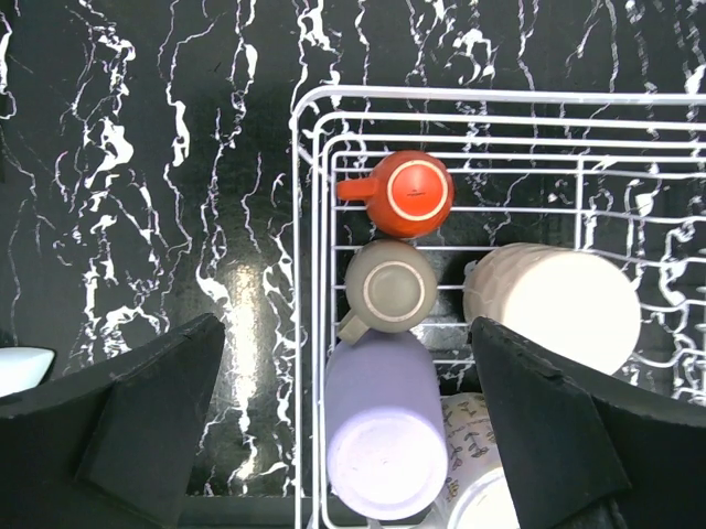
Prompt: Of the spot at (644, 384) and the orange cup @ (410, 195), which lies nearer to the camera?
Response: In this photo, of the spot at (644, 384) and the orange cup @ (410, 195), the one closer to the camera is the orange cup @ (410, 195).

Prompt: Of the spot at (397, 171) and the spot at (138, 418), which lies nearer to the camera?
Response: In this photo, of the spot at (397, 171) and the spot at (138, 418), the one closer to the camera is the spot at (138, 418).

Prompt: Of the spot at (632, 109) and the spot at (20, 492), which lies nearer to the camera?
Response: In this photo, of the spot at (632, 109) and the spot at (20, 492), the one closer to the camera is the spot at (20, 492).

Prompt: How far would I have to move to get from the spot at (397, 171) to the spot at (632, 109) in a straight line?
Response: Taking depth into account, the spot at (397, 171) and the spot at (632, 109) are 235 millimetres apart.

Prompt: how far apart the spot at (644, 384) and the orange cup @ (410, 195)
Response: Straight-line distance, the spot at (644, 384) to the orange cup @ (410, 195): 273 millimetres.

